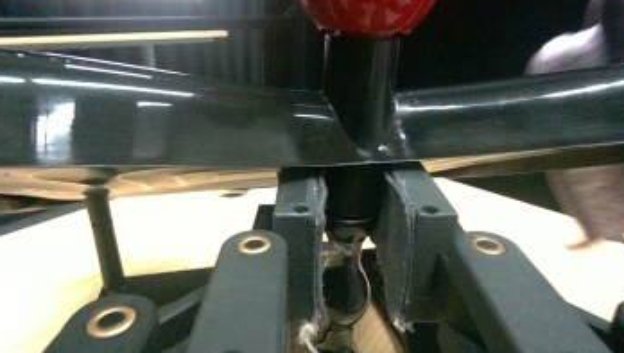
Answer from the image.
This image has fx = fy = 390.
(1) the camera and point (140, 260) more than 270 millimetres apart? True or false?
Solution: true
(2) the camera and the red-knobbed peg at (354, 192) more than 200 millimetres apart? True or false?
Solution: false
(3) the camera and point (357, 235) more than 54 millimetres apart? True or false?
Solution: true
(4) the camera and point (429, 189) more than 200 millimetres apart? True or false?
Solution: false
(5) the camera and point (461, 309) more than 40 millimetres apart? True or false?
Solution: true
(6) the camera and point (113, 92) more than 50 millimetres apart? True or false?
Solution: true
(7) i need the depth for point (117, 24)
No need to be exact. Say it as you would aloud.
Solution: one thousand eighty-nine millimetres
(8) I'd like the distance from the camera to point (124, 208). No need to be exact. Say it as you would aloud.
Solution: four hundred eighty millimetres
